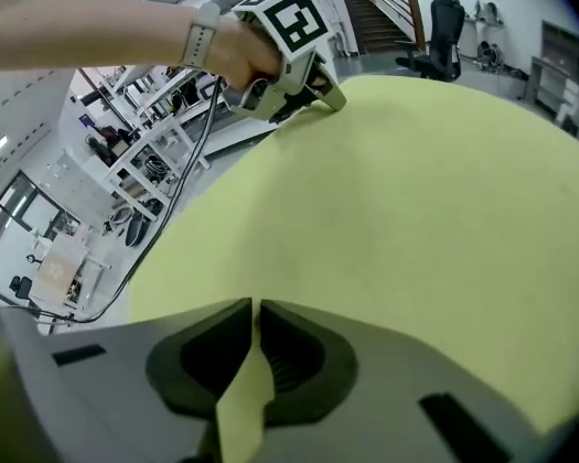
The camera sees the spot at pixel (345, 77) at a depth of 145.4 cm.
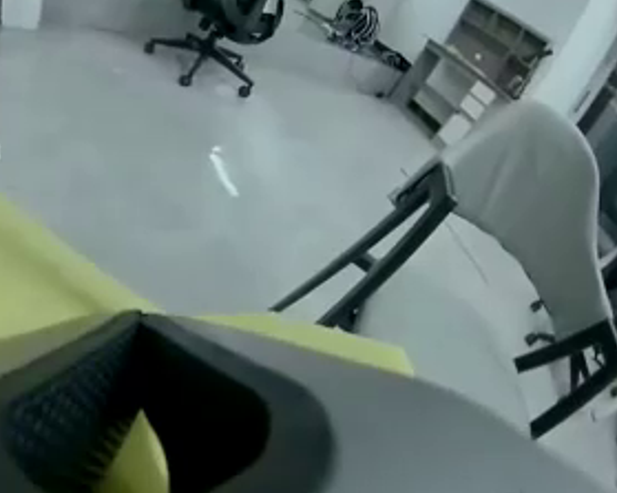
The camera sees the spot at pixel (186, 306) at a depth of 84.3 cm.
